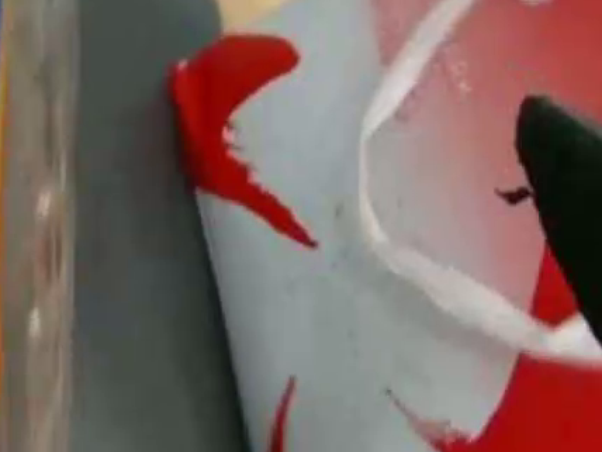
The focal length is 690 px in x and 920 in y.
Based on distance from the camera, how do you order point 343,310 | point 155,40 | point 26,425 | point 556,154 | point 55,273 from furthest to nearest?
1. point 155,40
2. point 343,310
3. point 55,273
4. point 26,425
5. point 556,154

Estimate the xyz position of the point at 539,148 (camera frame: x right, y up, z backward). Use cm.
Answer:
(4.0, 1.0, -12.2)

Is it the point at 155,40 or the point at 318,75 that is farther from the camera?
the point at 155,40

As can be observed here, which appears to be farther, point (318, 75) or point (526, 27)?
point (318, 75)

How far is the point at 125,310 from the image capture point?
30.0 cm

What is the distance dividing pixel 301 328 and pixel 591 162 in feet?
0.71

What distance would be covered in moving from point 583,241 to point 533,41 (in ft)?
0.54

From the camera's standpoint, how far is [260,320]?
0.34m

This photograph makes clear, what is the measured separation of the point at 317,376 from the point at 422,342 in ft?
0.17

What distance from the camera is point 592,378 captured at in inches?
10.02

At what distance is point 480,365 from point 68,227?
165 millimetres

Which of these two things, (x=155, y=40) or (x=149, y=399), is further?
(x=155, y=40)

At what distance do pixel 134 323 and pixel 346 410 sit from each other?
0.313 feet

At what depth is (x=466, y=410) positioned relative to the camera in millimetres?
272

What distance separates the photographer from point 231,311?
35.5 centimetres

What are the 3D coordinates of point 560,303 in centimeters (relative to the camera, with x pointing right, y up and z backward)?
(8.7, -1.9, -25.3)

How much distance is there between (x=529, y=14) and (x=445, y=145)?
0.159 ft

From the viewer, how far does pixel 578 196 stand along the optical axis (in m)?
0.11

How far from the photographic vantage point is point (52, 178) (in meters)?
0.27

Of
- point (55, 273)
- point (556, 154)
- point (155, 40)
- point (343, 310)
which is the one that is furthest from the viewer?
point (155, 40)

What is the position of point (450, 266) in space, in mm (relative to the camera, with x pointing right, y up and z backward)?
(56, -11, -274)

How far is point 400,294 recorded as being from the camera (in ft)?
0.95

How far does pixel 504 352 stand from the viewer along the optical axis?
0.27 meters
